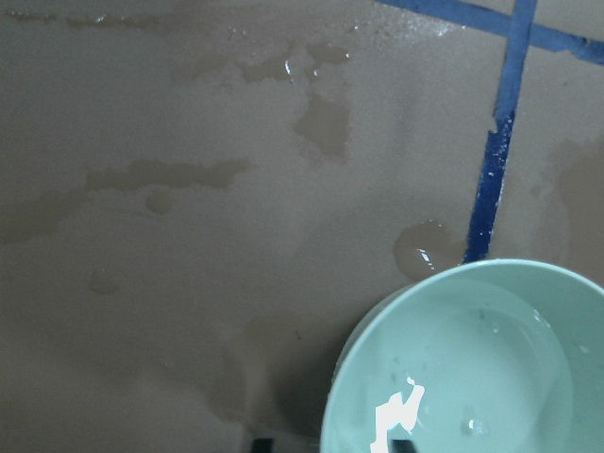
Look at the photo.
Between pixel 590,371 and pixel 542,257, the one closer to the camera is pixel 590,371.
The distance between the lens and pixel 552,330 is 6.6 inches.
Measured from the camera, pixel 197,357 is 6.8 inches away.
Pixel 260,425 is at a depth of 6.9 inches.
